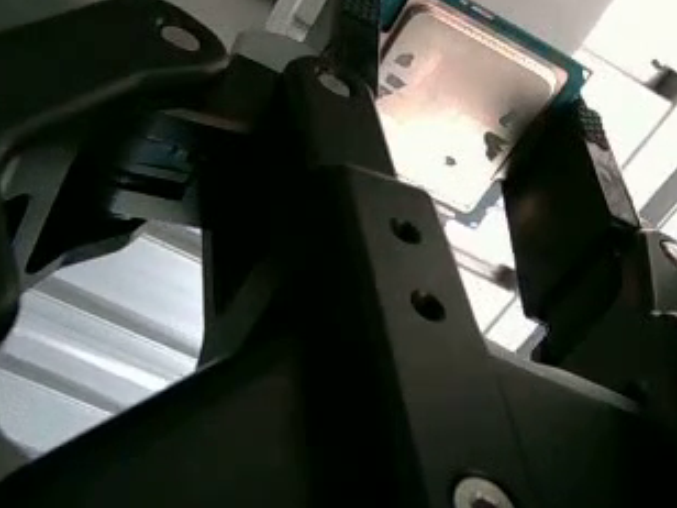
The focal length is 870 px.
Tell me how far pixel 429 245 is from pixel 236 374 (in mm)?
25

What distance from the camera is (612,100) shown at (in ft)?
0.780

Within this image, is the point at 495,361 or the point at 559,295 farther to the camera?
the point at 559,295

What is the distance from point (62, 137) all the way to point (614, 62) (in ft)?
0.588

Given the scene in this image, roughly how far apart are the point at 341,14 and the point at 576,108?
0.044m

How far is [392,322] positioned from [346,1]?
0.075 meters

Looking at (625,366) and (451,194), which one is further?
(451,194)

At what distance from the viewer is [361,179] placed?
0.093m

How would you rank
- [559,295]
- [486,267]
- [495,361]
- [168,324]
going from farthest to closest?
[168,324]
[486,267]
[559,295]
[495,361]

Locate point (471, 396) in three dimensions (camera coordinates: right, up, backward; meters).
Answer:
(0.011, -0.012, -0.075)

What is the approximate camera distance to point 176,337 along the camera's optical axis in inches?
11.86

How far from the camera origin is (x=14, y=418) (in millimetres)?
328

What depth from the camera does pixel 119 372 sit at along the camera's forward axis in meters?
0.312

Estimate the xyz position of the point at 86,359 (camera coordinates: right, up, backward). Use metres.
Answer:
(-0.085, -0.035, -0.310)

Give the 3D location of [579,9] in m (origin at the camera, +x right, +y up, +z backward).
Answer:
(0.062, 0.063, -0.215)

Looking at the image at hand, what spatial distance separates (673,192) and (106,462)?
0.224 m

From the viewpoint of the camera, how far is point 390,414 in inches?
2.73

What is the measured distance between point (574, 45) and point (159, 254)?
14.3 centimetres

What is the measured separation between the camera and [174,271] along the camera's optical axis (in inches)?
11.17

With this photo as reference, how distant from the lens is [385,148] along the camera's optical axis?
10.5 cm

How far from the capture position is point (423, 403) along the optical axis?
0.233ft

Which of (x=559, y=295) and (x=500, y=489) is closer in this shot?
(x=500, y=489)

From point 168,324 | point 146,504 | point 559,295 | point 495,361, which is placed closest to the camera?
point 146,504
